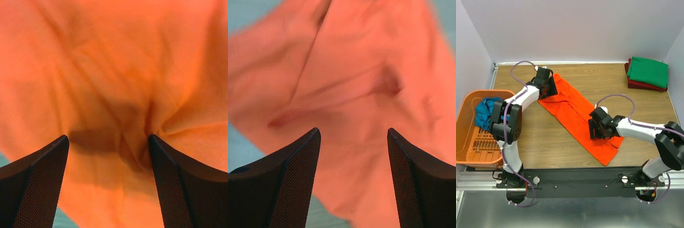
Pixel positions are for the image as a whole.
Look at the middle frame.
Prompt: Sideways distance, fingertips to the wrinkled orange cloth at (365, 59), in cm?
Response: The left/right gap between the gripper fingers and the wrinkled orange cloth at (365, 59) measures 1 centimetre right.

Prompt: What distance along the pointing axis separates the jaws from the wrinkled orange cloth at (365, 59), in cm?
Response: In the gripper's forward direction, the gap from the tips to the wrinkled orange cloth at (365, 59) measures 9 centimetres.

